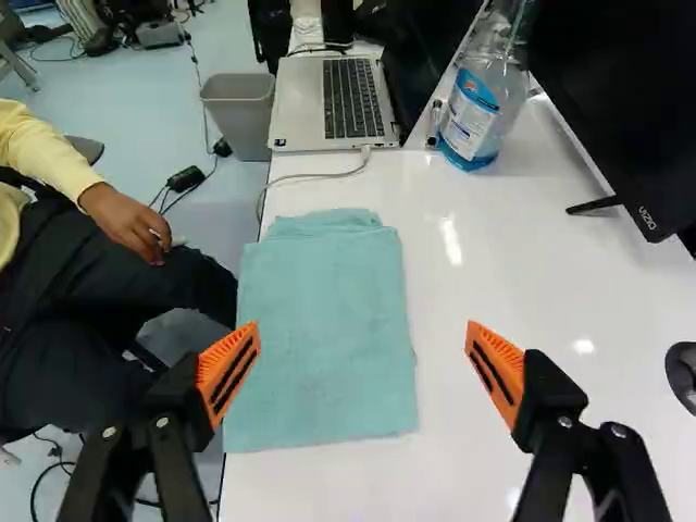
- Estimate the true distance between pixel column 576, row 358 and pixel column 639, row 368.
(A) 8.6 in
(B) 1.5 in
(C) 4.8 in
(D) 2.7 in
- D
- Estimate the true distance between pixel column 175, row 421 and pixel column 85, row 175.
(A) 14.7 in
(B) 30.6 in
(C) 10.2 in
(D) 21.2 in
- D
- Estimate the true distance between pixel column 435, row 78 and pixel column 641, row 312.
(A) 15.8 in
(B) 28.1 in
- A
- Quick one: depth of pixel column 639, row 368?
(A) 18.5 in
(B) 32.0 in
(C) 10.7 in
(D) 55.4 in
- C
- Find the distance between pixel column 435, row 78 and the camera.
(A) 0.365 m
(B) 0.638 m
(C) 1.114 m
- A
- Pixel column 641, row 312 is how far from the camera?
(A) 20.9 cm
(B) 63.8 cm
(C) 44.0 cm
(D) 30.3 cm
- D
